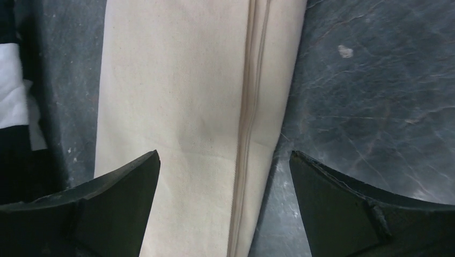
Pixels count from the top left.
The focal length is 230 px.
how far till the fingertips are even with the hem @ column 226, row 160 approximately 1 centimeter
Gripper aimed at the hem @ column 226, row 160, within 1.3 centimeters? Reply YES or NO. NO
